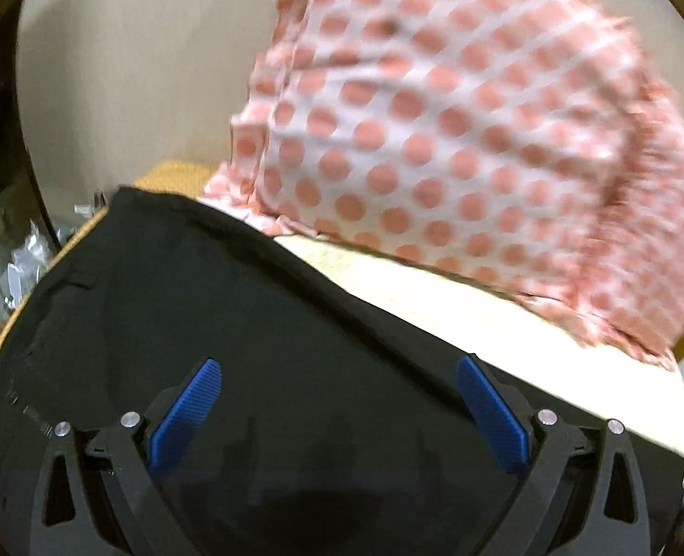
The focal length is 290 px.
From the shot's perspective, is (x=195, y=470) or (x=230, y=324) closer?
(x=195, y=470)

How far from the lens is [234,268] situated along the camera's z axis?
0.768 ft

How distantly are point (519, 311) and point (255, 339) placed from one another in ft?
0.94

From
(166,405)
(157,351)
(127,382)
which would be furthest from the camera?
(157,351)

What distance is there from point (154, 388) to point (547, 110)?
40.6cm

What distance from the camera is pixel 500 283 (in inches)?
11.29

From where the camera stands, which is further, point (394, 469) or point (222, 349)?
point (222, 349)

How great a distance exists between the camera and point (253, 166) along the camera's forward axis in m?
0.31

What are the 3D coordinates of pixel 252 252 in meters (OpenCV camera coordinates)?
(-0.081, -0.023, 0.249)

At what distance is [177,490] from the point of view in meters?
0.11

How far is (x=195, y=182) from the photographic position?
1.094 ft

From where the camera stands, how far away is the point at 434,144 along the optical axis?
0.734 feet

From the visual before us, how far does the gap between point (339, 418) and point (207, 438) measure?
0.08 meters

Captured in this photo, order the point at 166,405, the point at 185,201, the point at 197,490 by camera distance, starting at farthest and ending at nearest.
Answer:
the point at 185,201 → the point at 197,490 → the point at 166,405

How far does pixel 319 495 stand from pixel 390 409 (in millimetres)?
76

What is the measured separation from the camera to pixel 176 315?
190 mm

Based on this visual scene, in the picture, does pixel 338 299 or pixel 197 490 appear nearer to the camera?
pixel 197 490

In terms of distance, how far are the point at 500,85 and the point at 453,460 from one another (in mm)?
310

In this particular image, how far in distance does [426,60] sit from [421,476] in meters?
0.32

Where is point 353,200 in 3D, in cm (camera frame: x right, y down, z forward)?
(1.1, -7.2, 26.0)

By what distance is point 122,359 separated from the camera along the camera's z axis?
0.15 m

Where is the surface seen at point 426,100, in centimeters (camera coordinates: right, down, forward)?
(7.3, -15.4, 20.7)

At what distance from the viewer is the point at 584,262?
0.29 meters
